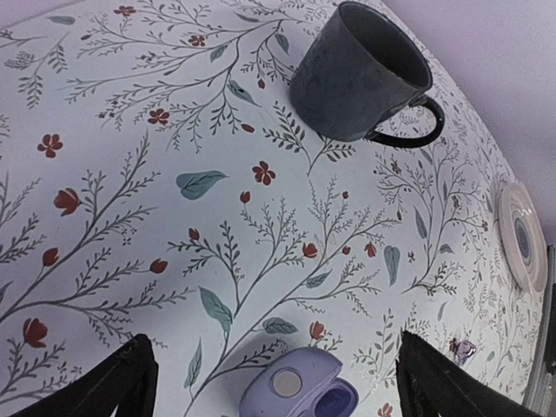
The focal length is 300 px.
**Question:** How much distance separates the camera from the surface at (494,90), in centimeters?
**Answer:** 45.2

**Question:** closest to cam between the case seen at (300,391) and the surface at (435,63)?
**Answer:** case seen at (300,391)

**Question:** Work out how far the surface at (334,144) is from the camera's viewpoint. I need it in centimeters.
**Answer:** 24.1

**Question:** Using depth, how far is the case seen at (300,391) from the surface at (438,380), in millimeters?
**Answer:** 82

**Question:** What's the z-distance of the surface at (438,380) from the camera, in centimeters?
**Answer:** 6.7

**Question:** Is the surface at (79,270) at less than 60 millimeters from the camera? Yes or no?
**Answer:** no

